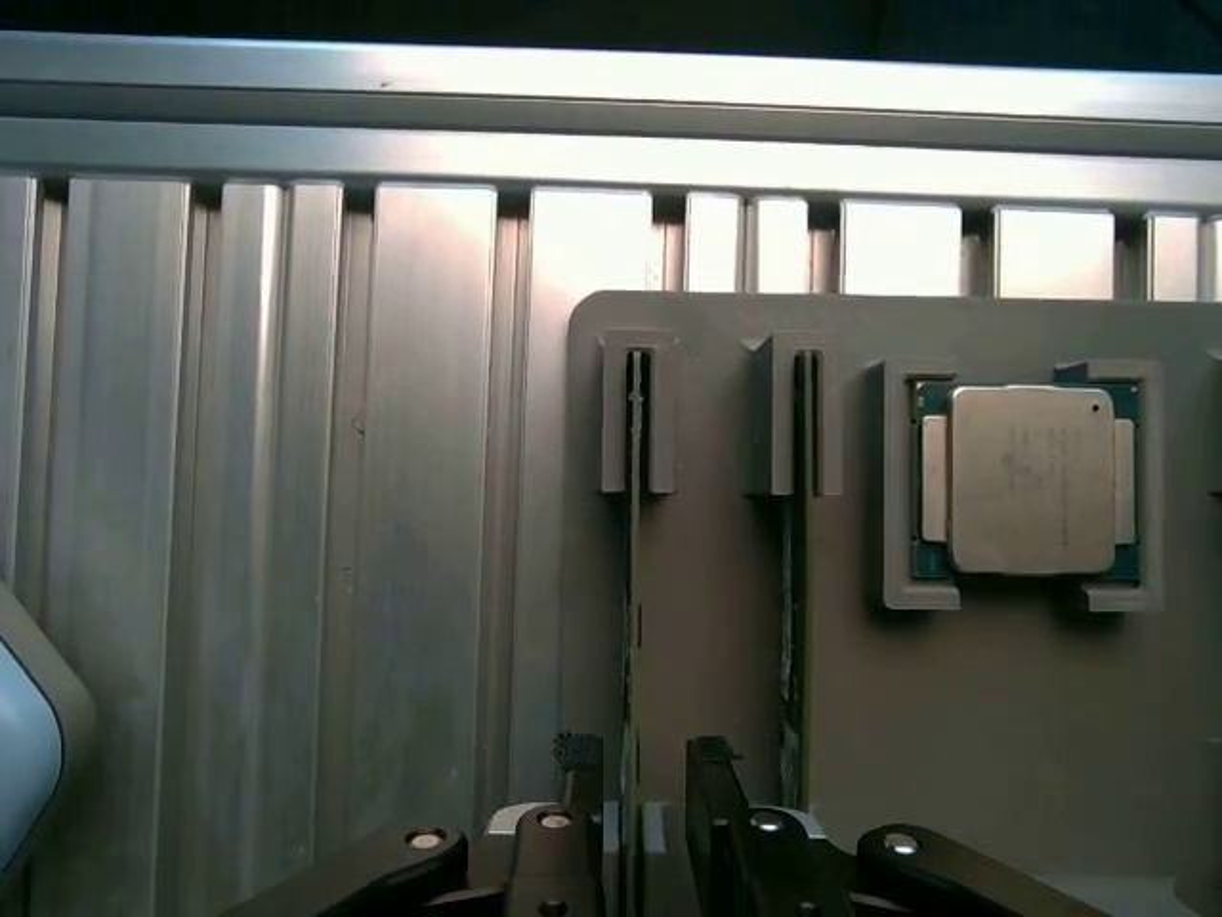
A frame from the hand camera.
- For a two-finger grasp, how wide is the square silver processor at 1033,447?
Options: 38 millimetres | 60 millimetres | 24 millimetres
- 38 millimetres
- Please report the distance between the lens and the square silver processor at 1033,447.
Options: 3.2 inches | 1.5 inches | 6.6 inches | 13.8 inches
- 6.6 inches
